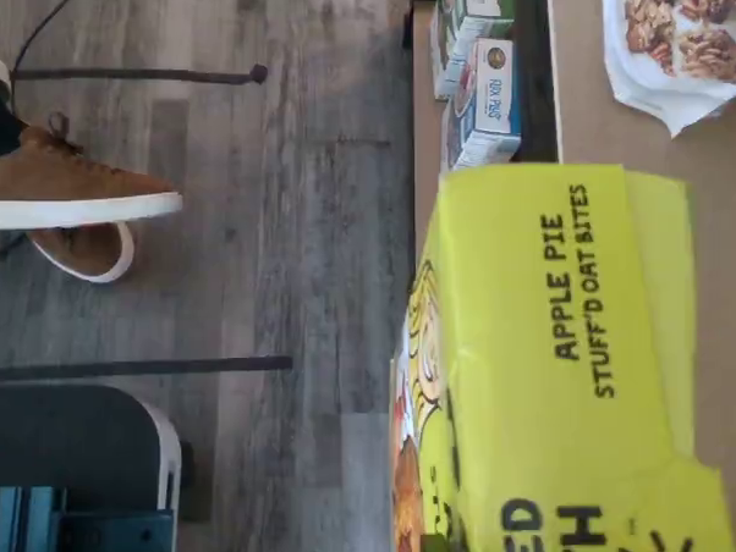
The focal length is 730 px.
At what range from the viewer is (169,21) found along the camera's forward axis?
1.211m

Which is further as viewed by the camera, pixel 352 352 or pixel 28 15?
pixel 28 15

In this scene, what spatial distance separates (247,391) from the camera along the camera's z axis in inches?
40.58

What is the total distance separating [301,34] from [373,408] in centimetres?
61.8

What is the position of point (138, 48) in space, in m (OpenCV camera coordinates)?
(-0.366, -0.364, 1.193)

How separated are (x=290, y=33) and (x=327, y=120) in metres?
0.168

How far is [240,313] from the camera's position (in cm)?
106.4

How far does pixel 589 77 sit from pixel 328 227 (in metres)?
0.758

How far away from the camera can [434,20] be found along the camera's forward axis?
3.578 feet

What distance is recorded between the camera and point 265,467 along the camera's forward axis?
3.282 feet

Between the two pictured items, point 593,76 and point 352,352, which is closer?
point 593,76

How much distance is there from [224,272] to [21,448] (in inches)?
17.73

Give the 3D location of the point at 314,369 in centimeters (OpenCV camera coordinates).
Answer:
(-7.6, 13.3, 104.4)

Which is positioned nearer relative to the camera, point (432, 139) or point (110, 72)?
point (432, 139)

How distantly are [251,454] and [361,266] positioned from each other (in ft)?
1.020

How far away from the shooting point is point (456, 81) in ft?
3.373

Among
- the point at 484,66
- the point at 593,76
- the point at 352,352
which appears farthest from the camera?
the point at 352,352

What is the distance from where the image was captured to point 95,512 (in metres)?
0.634

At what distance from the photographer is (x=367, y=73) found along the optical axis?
3.922ft

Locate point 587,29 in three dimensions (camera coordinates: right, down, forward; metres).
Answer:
(0.113, -0.126, 0.382)

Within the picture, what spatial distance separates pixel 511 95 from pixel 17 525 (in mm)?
670

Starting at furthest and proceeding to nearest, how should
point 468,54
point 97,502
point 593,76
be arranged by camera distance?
point 468,54 → point 97,502 → point 593,76

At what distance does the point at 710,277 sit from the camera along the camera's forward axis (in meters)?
0.345
